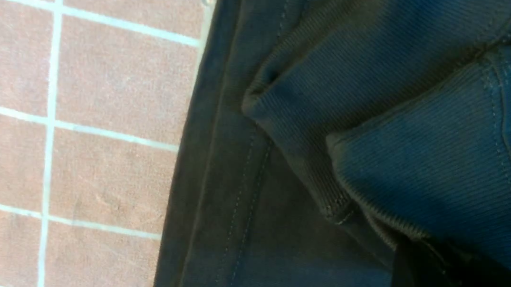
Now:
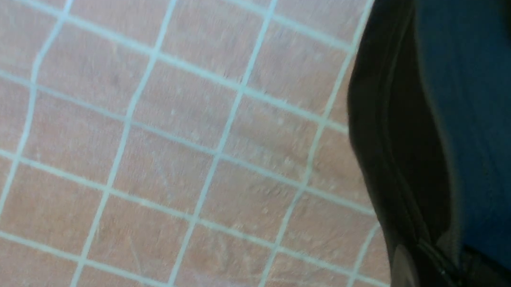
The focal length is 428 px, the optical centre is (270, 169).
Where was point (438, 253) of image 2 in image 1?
on the gripper
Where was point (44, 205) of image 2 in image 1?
out of view
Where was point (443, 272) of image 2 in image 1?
on the gripper
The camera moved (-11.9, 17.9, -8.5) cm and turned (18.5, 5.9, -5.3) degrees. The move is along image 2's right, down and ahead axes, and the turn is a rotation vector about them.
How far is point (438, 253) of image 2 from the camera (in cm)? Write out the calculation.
In image 1: it moves with the camera, so can't triangulate
Depth: about 10.8 cm
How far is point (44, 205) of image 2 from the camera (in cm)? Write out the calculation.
In image 1: out of view, so can't triangulate
Depth: about 22.6 cm
